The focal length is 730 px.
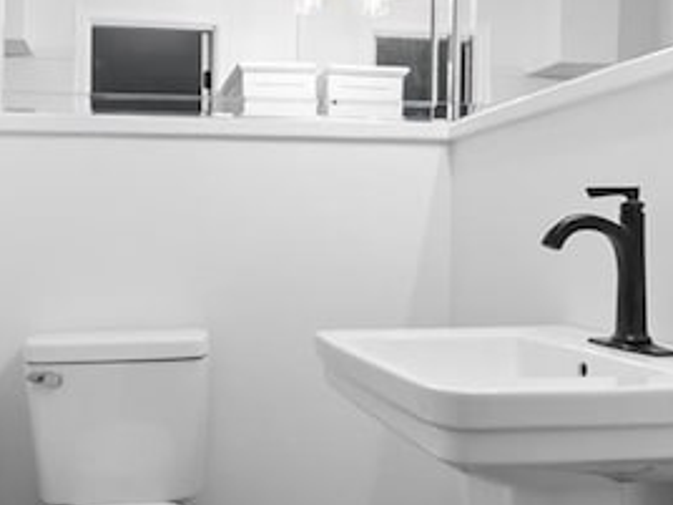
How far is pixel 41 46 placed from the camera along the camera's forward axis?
6.09 feet

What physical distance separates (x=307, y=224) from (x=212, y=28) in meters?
0.62

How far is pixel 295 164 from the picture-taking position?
1.88 m

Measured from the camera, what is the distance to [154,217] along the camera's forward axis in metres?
1.77

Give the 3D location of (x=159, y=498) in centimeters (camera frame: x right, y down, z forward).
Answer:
(-40, 56, 163)

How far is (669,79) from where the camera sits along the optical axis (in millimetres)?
1310

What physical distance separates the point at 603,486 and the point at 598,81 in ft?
2.32

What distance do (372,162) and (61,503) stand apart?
1.12m

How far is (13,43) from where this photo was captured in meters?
1.84

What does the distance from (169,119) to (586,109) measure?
0.92 metres

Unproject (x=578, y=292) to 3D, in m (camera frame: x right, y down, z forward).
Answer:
(0.45, 0.08, 1.55)

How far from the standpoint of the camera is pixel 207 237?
1819 millimetres

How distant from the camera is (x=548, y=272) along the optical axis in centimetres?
164

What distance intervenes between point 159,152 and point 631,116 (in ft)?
3.33

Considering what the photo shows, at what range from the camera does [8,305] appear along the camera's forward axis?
66.1 inches

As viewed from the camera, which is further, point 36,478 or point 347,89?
point 347,89

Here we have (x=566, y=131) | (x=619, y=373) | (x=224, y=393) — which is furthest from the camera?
(x=224, y=393)

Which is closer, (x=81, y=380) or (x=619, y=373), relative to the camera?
(x=619, y=373)

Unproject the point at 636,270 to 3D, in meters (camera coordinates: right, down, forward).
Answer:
(0.45, 0.03, 1.26)

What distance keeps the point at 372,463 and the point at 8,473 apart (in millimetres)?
922

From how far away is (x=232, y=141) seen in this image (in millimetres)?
1830

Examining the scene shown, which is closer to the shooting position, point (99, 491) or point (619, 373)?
point (619, 373)

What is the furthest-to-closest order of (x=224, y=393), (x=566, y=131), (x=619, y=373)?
(x=224, y=393) > (x=566, y=131) > (x=619, y=373)
